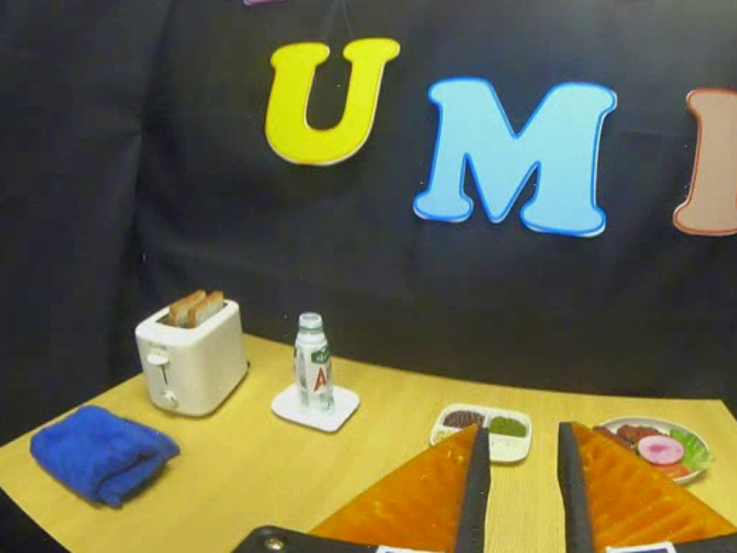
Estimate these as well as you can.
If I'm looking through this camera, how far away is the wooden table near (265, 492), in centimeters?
About 55.9 cm.
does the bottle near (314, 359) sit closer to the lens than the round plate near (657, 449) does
No.
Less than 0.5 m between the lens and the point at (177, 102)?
No.
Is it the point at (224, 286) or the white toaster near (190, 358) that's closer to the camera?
The white toaster near (190, 358).
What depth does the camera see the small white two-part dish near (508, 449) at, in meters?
About 0.639 m.
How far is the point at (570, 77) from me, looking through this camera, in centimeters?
About 69.4 cm.
